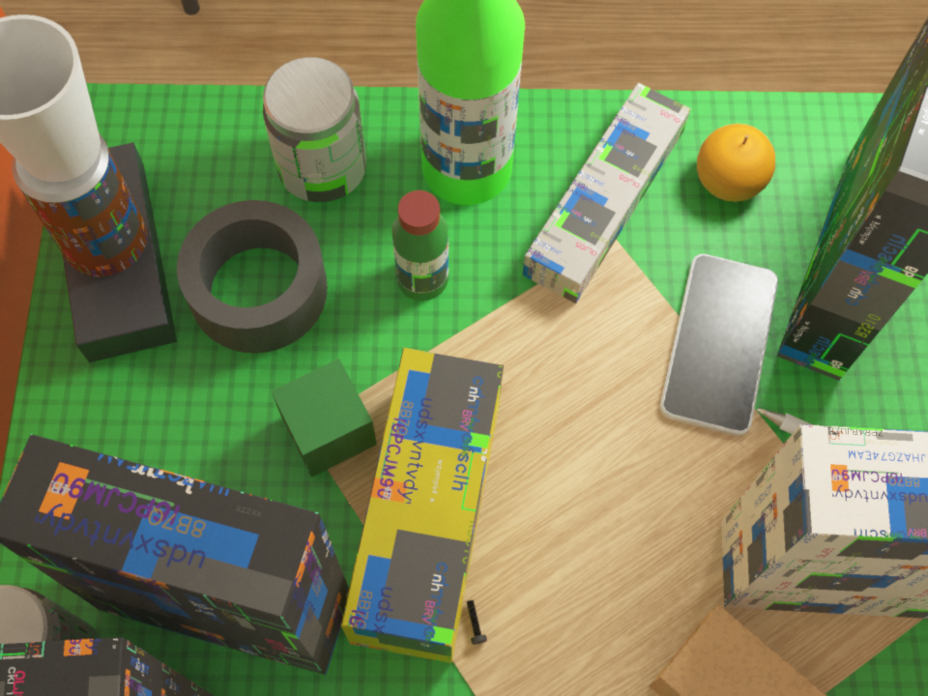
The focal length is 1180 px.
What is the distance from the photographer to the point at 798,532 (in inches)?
26.28

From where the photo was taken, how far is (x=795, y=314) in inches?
36.02

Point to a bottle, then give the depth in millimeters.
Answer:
(420, 246), 868 millimeters

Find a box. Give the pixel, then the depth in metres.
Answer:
(178, 552), 0.637 metres

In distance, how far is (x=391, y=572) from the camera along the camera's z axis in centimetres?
78.2

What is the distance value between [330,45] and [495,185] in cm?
110.9

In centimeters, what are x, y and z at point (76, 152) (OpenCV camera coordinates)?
(-25.6, -12.9, 78.0)

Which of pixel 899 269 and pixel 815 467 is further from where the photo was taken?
pixel 899 269

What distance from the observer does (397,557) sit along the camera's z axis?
2.580ft

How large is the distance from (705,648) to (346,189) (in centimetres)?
45.6

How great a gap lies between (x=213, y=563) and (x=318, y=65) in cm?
43.0

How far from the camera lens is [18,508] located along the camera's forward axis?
64.5 cm

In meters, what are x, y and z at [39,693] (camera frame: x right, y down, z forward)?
(-0.196, 0.160, 0.545)

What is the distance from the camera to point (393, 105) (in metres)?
1.018

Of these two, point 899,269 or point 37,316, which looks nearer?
point 899,269

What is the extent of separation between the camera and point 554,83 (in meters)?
1.954

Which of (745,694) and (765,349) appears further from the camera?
(765,349)

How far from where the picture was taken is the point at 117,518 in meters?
0.644

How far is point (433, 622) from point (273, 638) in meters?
0.110
